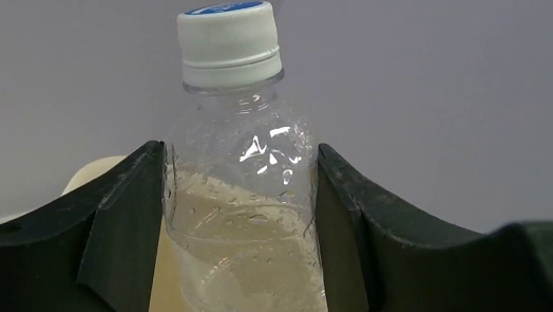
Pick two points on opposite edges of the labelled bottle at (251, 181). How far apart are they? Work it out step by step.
Real span: about 4.8 cm
Edge pixels: (165, 188), (315, 176)
Apparent span = sqrt((315 - 165)^2 + (188 - 176)^2) = 150 px
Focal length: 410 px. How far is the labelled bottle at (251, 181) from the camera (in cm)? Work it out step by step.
Distance from the camera = focal length * real span / apparent span = 410 * 4.8 / 150 = 13.1 cm
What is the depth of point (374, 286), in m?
0.074
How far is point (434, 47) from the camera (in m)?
0.456
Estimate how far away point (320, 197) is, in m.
0.130
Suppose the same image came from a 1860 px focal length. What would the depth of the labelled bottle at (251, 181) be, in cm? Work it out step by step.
Distance from the camera = focal length * real span / apparent span = 1860 * 4.8 / 150 = 59.5 cm
